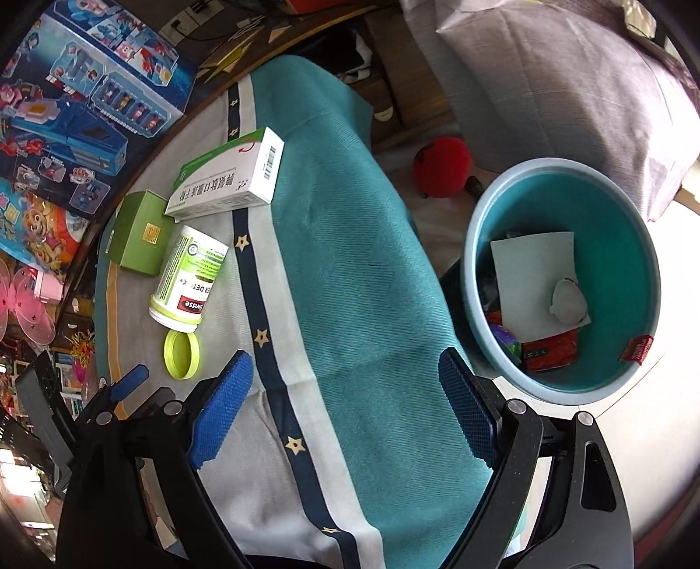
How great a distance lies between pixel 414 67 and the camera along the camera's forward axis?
40.0 cm

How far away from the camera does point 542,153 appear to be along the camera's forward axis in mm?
253

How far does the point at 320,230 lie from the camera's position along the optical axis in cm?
20.6

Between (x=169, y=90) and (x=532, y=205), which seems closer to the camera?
(x=532, y=205)

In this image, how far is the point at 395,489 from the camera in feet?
0.465

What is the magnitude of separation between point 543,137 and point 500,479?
0.364 m

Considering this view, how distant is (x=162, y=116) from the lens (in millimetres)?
334

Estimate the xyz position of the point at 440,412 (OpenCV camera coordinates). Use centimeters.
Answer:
(5.9, 8.1, 14.6)

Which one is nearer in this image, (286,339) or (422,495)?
(422,495)

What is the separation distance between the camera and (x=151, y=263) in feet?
0.894

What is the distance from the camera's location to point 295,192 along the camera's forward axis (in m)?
0.225

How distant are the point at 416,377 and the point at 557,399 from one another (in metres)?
0.134

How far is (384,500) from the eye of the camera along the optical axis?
142mm

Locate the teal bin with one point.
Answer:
(639,245)

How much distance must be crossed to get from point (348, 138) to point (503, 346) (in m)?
0.270

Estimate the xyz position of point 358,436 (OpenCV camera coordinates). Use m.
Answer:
(0.008, 0.104, 0.161)

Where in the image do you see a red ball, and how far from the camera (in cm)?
[443,167], 56.6 cm

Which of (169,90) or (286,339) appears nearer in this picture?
(286,339)

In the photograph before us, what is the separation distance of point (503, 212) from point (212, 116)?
17.59 inches
